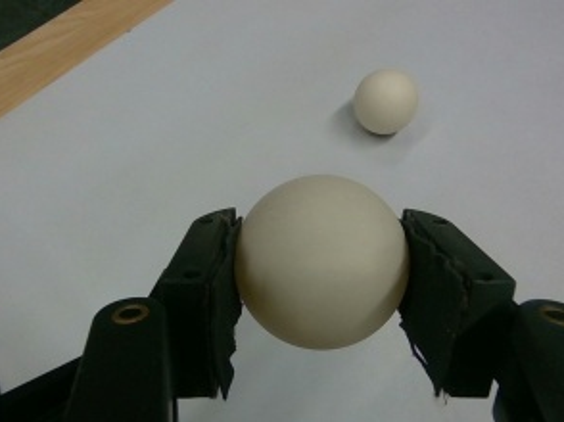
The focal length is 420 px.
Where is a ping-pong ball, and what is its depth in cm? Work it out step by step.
Position in the image: (386, 96)
Edges: (353, 101), (417, 101)
Apparent size = 417 - 353 = 64 px
Real size: about 3.8 cm
Distance from the camera = focal length * real size / apparent size = 420 * 3.8 / 64 = 24.9 cm
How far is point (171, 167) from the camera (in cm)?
27.3
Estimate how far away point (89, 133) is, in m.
0.29
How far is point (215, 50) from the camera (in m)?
0.32
